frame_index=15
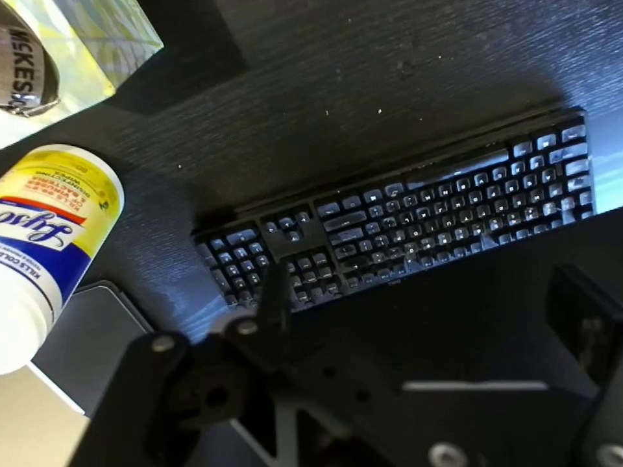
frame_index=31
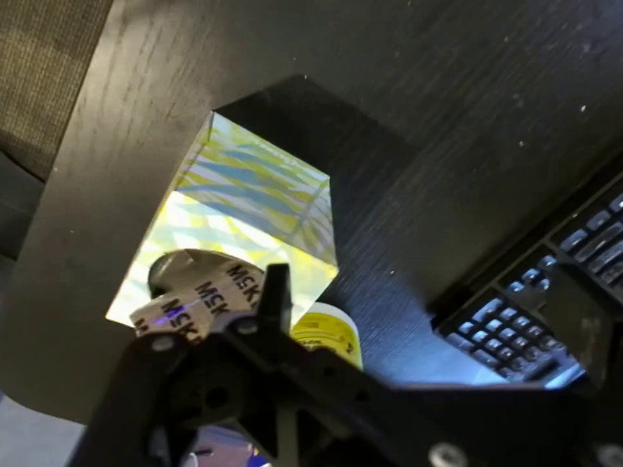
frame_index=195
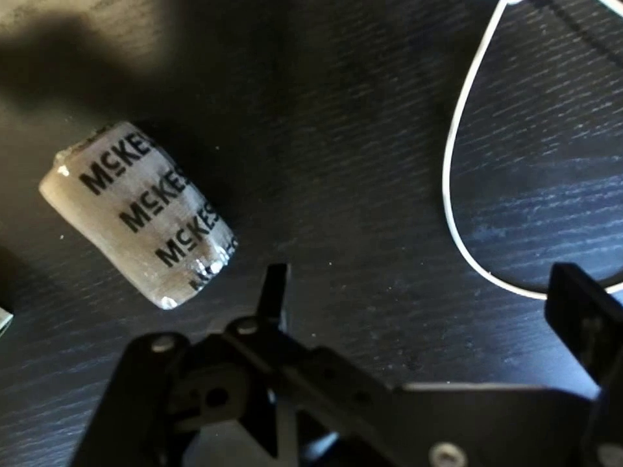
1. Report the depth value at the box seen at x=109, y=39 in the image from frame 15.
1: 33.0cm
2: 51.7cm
1
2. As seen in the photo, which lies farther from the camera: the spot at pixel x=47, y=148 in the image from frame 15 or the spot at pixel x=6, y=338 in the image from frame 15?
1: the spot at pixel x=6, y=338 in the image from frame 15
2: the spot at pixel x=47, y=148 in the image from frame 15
2
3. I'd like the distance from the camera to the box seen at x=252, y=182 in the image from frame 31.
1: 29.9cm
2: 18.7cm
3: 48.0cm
1
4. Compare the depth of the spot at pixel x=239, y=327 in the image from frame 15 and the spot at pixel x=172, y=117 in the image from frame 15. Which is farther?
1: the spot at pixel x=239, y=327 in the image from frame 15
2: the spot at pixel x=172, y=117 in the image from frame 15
2
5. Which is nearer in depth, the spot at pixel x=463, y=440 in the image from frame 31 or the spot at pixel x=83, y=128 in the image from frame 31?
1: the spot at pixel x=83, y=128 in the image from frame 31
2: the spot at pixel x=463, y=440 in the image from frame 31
2
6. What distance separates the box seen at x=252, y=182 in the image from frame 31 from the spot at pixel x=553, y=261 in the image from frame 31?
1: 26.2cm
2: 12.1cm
1
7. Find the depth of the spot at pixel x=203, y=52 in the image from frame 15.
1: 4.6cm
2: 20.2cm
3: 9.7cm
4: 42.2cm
4
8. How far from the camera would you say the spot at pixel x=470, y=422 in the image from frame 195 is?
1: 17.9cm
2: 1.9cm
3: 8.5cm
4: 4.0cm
3
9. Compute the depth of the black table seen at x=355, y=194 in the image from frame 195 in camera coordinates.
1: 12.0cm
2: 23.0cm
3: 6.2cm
2
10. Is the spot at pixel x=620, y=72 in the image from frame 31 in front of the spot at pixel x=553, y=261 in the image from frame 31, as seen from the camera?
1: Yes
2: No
1
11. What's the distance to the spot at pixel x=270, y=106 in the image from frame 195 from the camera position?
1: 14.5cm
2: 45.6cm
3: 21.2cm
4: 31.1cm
3
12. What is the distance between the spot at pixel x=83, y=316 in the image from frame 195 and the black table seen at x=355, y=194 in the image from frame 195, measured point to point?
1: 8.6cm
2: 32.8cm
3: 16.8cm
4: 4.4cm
3
